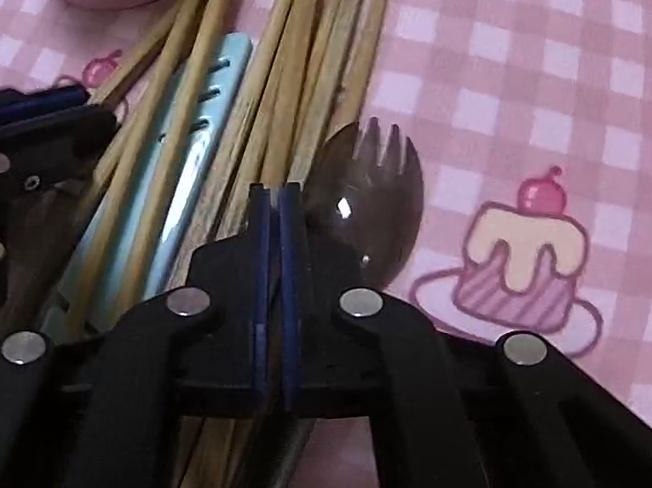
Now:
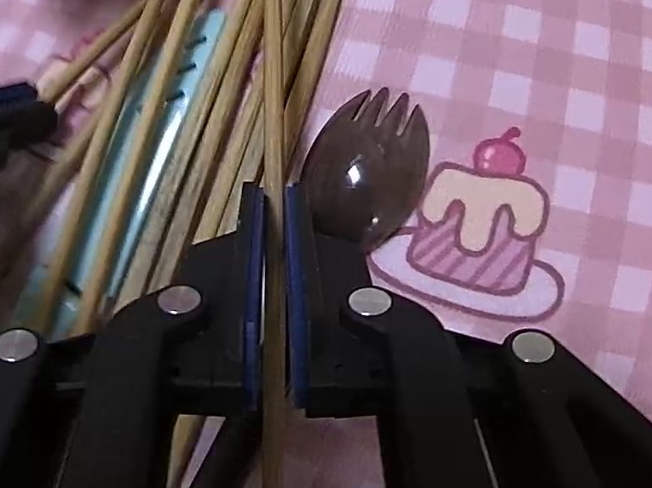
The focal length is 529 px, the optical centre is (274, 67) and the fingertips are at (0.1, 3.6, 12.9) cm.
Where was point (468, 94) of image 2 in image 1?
[510, 131]
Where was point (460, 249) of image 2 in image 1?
[505, 290]
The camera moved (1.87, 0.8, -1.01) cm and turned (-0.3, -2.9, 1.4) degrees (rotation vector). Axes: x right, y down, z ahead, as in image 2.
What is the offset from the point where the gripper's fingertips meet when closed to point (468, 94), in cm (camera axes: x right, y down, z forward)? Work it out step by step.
In image 1: (510, 131)
Lens distortion: too large to triangulate
Estimated depth ≈ 14.7 cm
Right of the camera ≈ 5.6 cm
Down from the camera ≈ 0.8 cm
From the fingertips = (right, down, depth) − fingertips = (5.6, 0.8, 14.7) − (0.1, 3.6, 12.9) = (5.5, -2.8, 1.8) cm
Between the fingers? no
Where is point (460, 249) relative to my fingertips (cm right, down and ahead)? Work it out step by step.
In image 1: (505, 290)
Lens distortion: too large to triangulate
Estimated depth ≈ 12.7 cm
Right of the camera ≈ 4.9 cm
Down from the camera ≈ 4.8 cm
From the fingertips = (right, down, depth) − fingertips = (4.9, 4.8, 12.7) − (0.1, 3.6, 12.9) = (4.8, 1.2, -0.2) cm
Between the fingers? maybe
